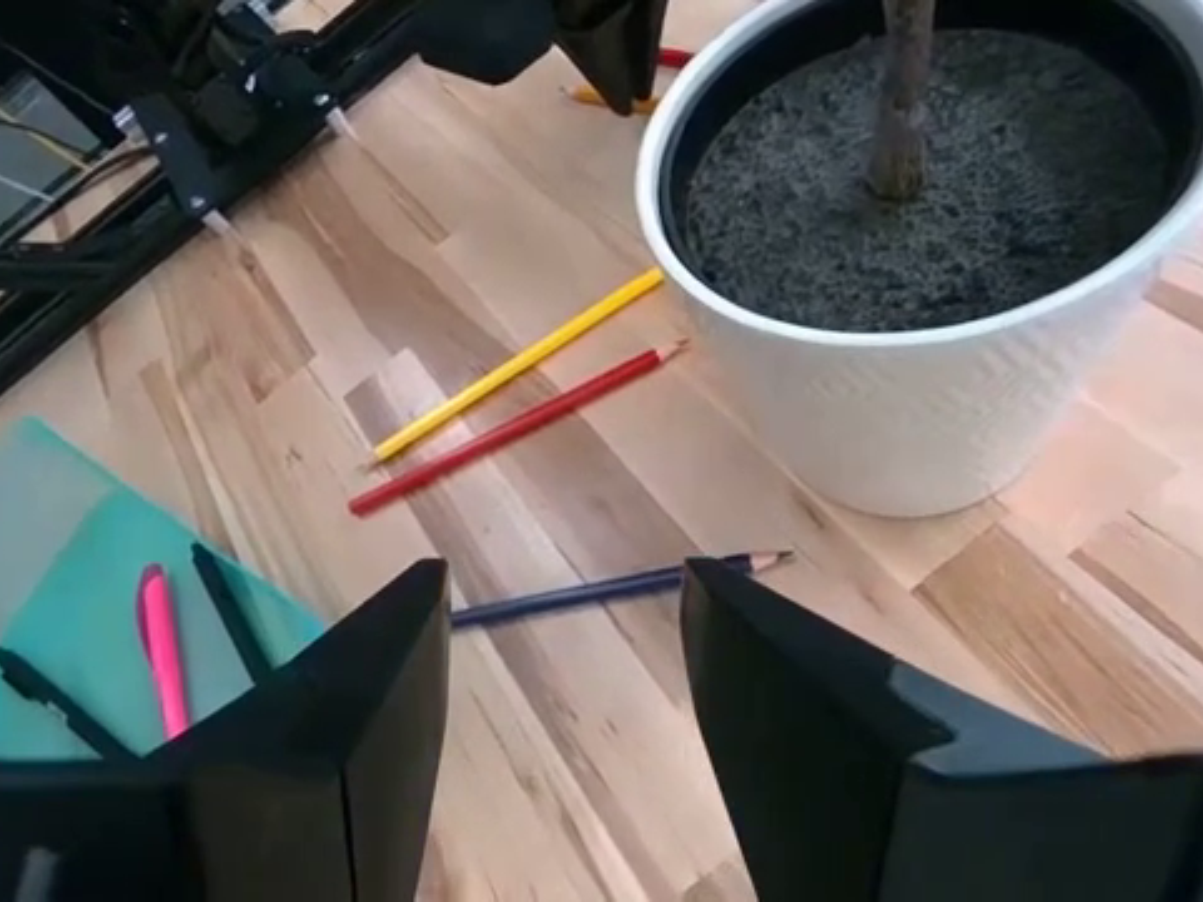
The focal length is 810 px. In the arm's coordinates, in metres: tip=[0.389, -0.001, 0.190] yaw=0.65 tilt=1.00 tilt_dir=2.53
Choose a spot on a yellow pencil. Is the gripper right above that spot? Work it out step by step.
Yellow pencil: at (620, 299)
Spot straight below the gripper: (796, 810)
Error right in the picture ≈ -0.036 m
Error up in the picture ≈ 0.224 m
Picture right, in the arm's axes = (cos(yaw), sin(yaw)) = (cos(0.65), sin(0.65)) = (0.796, 0.605)
Picture up, in the arm's axes = (-sin(yaw), cos(yaw)) = (-0.605, 0.796)
Move = error right × picture right + error up × picture up = -0.036 × (0.796, 0.605) + 0.224 × (-0.605, 0.796) = (-0.164, 0.157) m
New position = tip + move = (0.389, -0.001) + (-0.164, 0.157) = (0.225, 0.156) m
Length of the move = √((-0.164)² + 0.157²) = 0.227 m
Lined up (within 0.02 m)? 0.227 ≥ 0.02, so no
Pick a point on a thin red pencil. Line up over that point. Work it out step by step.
Thin red pencil: at (547, 412)
Spot straight below the gripper: (796, 810)
Error right in the picture ≈ -0.075 m
Error up in the picture ≈ 0.172 m
Picture right, in the arm's axes = (cos(yaw), sin(yaw)) = (cos(0.65), sin(0.65)) = (0.796, 0.605)
Picture up, in the arm's axes = (-sin(yaw), cos(yaw)) = (-0.605, 0.796)
Move = error right × picture right + error up × picture up = -0.075 × (0.796, 0.605) + 0.172 × (-0.605, 0.796) = (-0.164, 0.092) m
New position = tip + move = (0.389, -0.001) + (-0.164, 0.092) = (0.225, 0.091) m
Length of the move = √((-0.164)² + 0.092²) = 0.188 m
Already lined up (within 0.02 m)? 0.188 ≥ 0.02, so no
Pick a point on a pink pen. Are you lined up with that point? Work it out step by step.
Pink pen: at (159, 617)
Spot straight below the gripper: (796, 810)
Error right in the picture ≈ -0.275 m
Error up in the picture ≈ 0.101 m
Picture right, in the arm's axes = (cos(yaw), sin(yaw)) = (cos(0.65), sin(0.65)) = (0.796, 0.605)
Picture up, in the arm's axes = (-sin(yaw), cos(yaw)) = (-0.605, 0.796)
Move = error right × picture right + error up × picture up = -0.275 × (0.796, 0.605) + 0.101 × (-0.605, 0.796) = (-0.280, -0.086) m
New position = tip + move = (0.389, -0.001) + (-0.280, -0.086) = (0.109, -0.087) m
Length of the move = √((-0.280)² + (-0.086)²) = 0.293 m
Lined up (within 0.02 m)? 0.293 ≥ 0.02, so no
